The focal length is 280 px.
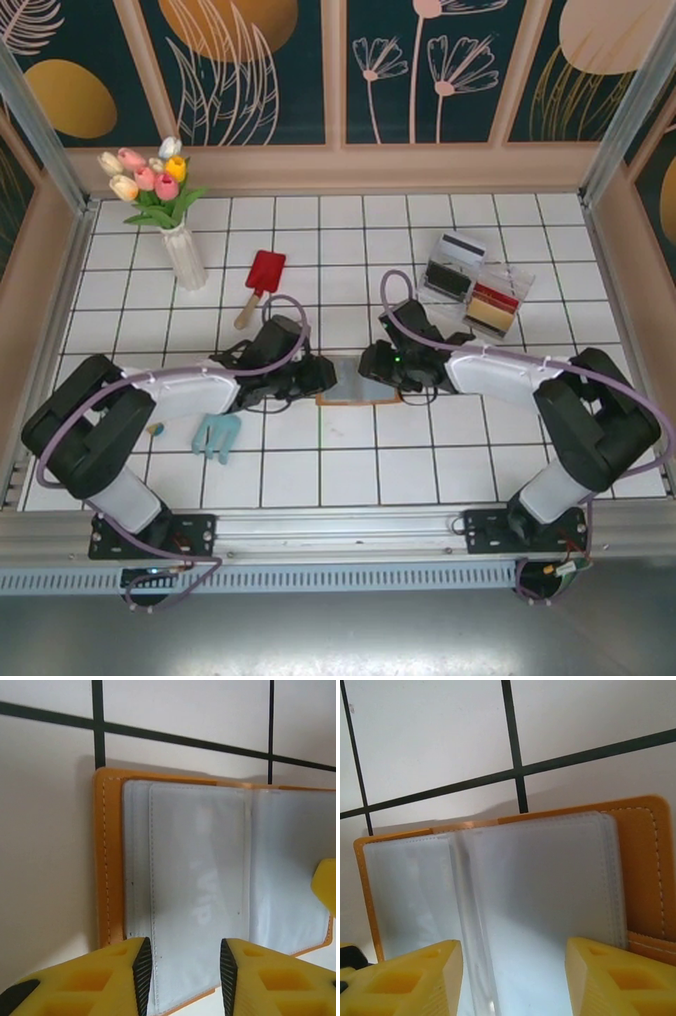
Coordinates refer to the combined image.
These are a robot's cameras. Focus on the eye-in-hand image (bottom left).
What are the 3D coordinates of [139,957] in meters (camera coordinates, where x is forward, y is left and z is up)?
(0.076, 0.008, -0.030)

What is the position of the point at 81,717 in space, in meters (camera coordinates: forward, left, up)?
(0.097, 0.030, 0.045)

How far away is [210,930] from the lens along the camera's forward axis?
0.403 ft

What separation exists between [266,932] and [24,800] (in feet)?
0.421

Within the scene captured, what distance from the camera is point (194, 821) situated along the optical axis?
4.43 inches

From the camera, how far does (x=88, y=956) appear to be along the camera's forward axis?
0.076 m

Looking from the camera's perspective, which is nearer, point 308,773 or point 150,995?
point 150,995

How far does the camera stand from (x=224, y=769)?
0.445 feet

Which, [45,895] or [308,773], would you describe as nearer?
[45,895]

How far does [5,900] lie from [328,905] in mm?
126

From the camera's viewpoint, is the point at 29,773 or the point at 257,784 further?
the point at 257,784

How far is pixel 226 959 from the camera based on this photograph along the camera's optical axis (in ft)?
0.268

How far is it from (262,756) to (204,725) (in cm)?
4.3

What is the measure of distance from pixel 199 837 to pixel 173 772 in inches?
1.22

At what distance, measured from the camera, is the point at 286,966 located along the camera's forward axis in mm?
68

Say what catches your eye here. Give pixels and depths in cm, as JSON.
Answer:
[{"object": "pale credit card", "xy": [201, 883], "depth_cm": 11.8}, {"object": "card holder", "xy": [106, 855], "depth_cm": 9.9}]

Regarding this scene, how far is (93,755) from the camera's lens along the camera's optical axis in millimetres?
100

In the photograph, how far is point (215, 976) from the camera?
128mm
